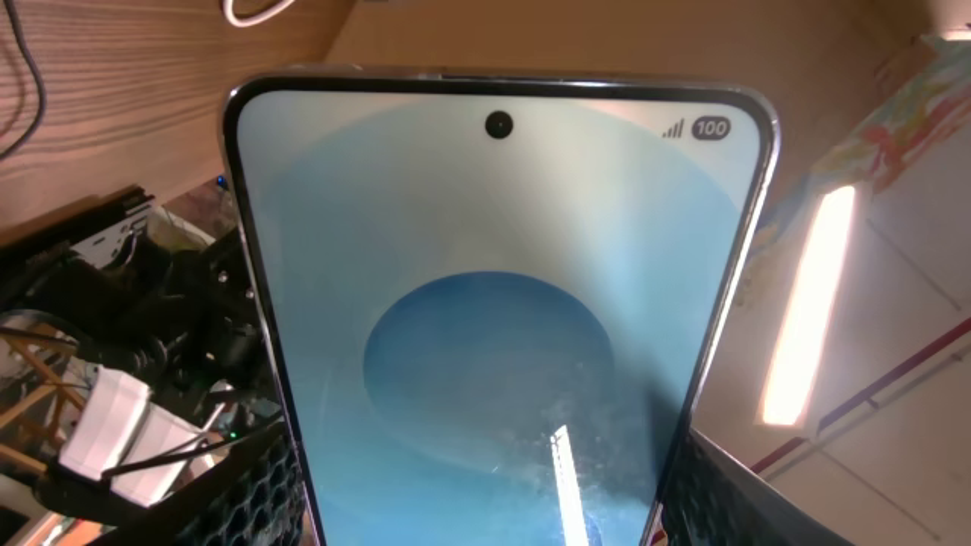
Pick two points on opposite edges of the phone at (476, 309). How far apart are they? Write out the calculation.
True span ≈ 7.0 cm
Edges: (260, 309), (725, 309)
Span in the image = 725 − 260 = 465 px
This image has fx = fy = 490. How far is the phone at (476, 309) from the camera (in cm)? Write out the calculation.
Distance = focal length × true span / span in the image = 490 × 7.0 / 465 = 7.4 cm
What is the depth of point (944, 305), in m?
2.48
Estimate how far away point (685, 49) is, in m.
0.77
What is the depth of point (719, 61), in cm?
77.6
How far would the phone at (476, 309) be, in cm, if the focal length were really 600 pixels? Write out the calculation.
Distance = focal length × true span / span in the image = 600 × 7.0 / 465 = 9.0 cm
